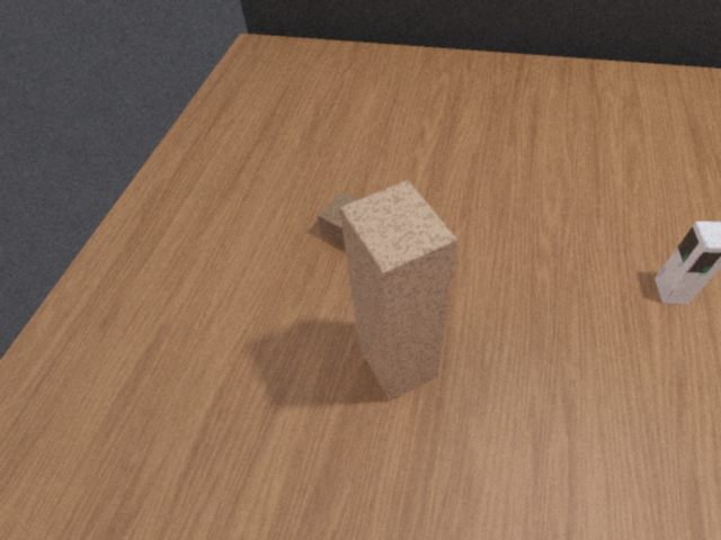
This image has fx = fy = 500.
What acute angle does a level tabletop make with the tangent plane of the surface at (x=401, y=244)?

0 degrees.

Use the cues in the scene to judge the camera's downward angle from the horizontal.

54 degrees.

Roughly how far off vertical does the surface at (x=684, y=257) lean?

0 degrees.

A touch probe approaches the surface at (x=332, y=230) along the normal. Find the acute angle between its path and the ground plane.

1 degree.

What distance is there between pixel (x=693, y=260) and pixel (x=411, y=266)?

10.0 inches.

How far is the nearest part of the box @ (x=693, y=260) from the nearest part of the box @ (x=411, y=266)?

8.0 inches.

